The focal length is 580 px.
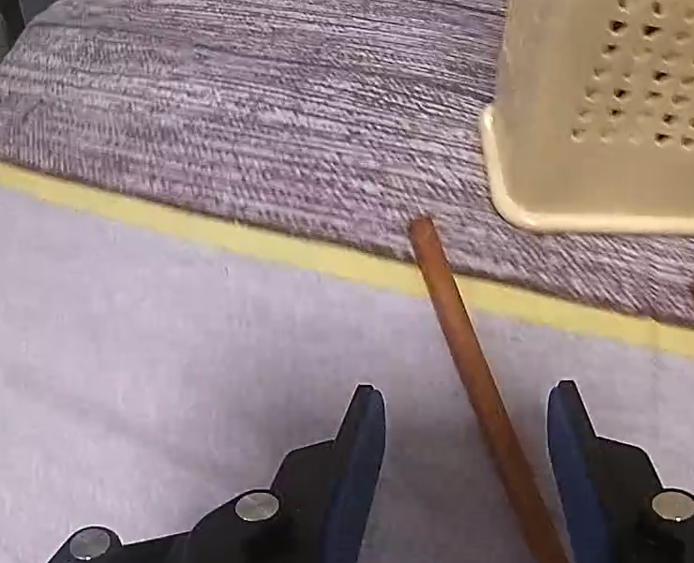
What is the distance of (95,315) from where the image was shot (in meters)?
0.16

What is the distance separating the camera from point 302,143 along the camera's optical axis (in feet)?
0.64

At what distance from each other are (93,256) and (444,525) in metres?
0.13

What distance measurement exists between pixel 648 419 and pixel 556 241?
62 mm

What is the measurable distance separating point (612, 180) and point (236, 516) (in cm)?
13.7

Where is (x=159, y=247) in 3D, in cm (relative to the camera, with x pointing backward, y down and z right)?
(-17.0, -1.0, -5.8)

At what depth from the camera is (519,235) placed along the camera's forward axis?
6.70 inches

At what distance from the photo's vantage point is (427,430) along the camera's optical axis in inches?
5.33

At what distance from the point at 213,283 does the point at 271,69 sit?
0.10 meters

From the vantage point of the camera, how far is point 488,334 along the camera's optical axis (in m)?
0.15

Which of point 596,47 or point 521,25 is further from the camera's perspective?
point 521,25

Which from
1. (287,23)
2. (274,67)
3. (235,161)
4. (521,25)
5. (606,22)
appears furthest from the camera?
(287,23)

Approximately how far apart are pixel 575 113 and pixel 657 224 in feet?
0.19

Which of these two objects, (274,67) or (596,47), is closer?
(596,47)

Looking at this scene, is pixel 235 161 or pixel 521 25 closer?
pixel 521 25

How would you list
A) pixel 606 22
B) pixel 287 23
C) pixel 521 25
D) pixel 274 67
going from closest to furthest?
pixel 606 22
pixel 521 25
pixel 274 67
pixel 287 23

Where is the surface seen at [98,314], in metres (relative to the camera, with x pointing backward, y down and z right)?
(-0.157, 0.010, -0.073)

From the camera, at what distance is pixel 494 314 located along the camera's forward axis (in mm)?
154

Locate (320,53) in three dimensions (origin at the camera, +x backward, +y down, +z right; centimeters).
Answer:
(-22.7, -9.4, -1.4)

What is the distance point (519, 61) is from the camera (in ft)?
0.49

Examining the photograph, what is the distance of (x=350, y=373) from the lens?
14.5 centimetres

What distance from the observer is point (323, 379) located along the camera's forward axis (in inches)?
5.69

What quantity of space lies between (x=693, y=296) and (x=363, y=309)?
0.332 ft
